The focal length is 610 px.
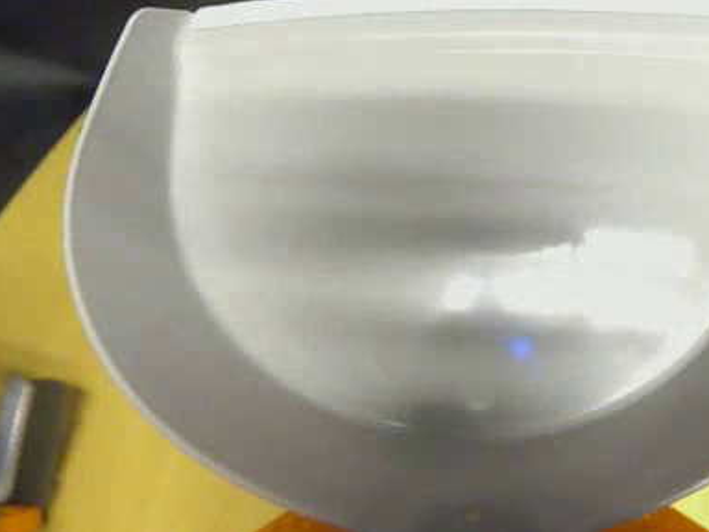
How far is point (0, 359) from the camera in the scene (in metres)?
0.571

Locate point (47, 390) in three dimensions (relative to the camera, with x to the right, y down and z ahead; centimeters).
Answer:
(-29.7, 13.9, 49.9)

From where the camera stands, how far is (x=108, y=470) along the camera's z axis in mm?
474

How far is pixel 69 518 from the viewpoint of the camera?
17.67 inches

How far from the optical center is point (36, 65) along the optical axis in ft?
2.676

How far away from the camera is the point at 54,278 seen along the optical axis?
0.637 m

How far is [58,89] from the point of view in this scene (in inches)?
34.33

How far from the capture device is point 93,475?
0.472 m

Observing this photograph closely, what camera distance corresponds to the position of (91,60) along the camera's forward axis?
77.0 centimetres

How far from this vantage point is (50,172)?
2.555 feet
